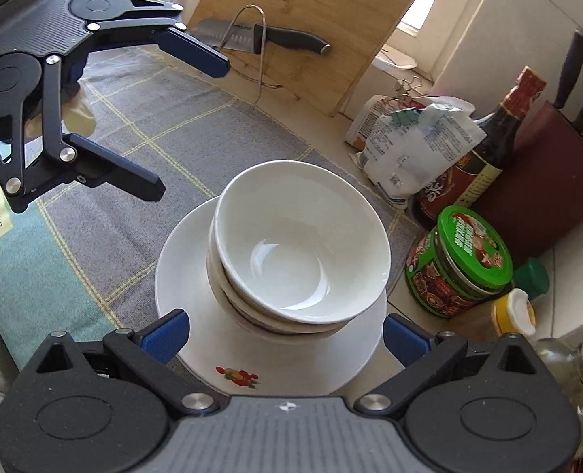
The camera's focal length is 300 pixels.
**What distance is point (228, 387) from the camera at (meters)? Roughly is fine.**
0.17 m

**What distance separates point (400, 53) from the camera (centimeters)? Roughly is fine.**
42 cm

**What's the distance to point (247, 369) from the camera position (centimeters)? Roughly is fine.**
20 cm

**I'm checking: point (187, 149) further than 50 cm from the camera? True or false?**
False

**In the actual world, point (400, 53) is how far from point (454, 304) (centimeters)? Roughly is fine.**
41 cm

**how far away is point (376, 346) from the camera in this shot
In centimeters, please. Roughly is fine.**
20 cm

